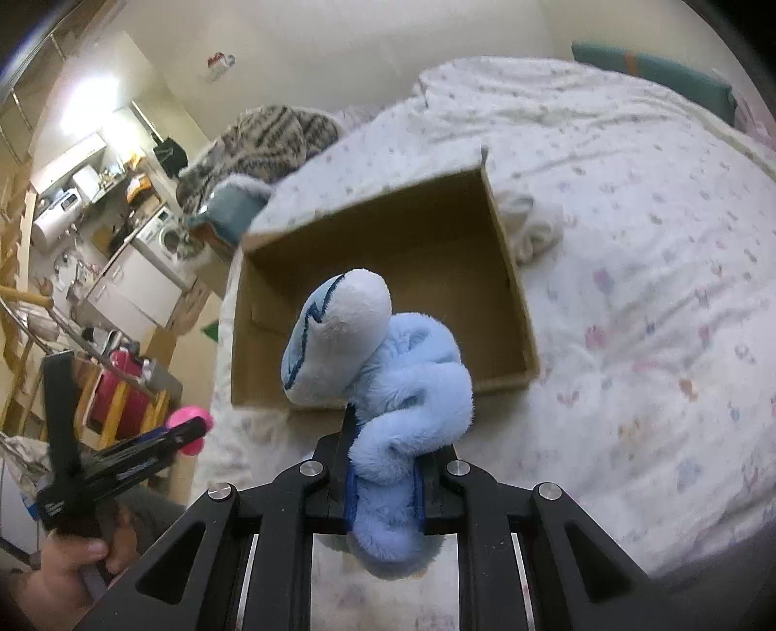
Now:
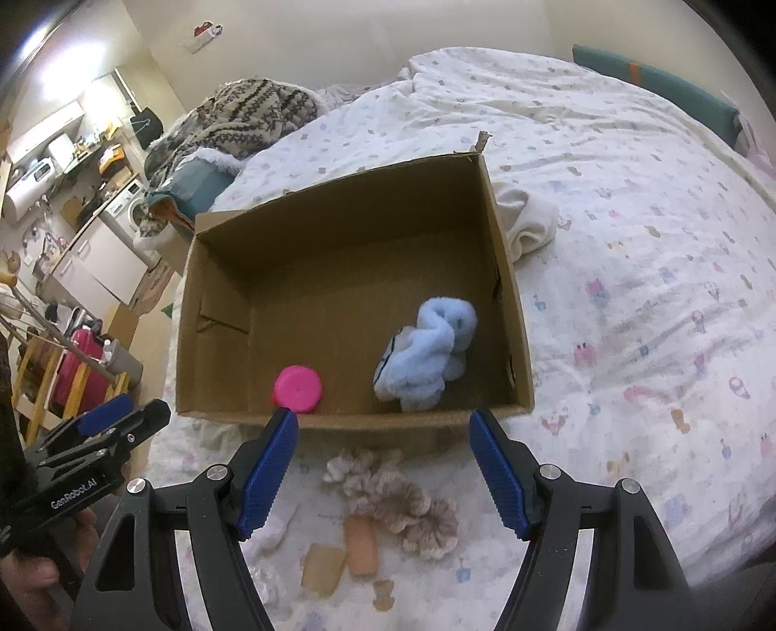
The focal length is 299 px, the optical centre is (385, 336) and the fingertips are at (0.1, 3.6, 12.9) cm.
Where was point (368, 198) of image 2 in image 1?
[395, 214]
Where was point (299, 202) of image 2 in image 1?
[331, 221]
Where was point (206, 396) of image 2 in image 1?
[259, 389]
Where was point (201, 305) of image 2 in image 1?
[251, 312]
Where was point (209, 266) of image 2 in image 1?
[256, 279]
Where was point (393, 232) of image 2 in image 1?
[418, 242]
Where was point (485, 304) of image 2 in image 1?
[501, 297]
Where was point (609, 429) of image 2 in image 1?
[620, 400]
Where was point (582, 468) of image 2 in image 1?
[595, 435]
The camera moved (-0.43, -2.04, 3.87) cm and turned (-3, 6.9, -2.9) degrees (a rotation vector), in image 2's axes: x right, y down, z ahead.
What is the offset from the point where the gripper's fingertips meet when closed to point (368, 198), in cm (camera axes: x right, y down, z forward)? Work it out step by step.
Match in image 1: (395, 214)
Lens distortion: small
Corrected for the turn = (395, 214) rotated by (3, -6.9, 2.9) degrees = (365, 195)
Disparity in x = 365 - 368 = -3 px, too small to triangulate
Estimated depth: about 23.1 cm
Right of the camera: about -1.4 cm
Down from the camera: about -11.6 cm
From the fingertips = (right, down, depth) - fingertips = (-1.4, -11.6, 23.1) - (0.1, 3.6, 12.9) = (-1.5, -15.2, 10.2) cm
Between the fingers? no
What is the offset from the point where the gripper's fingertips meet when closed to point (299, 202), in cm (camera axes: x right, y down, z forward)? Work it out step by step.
Match in image 1: (331, 221)
Lens distortion: too large to triangulate
Estimated depth: about 22.8 cm
Right of the camera: about -7.3 cm
Down from the camera: about -11.4 cm
From the fingertips = (right, down, depth) - fingertips = (-7.3, -11.4, 22.8) - (0.1, 3.6, 12.9) = (-7.4, -15.0, 9.9) cm
Between the fingers? no
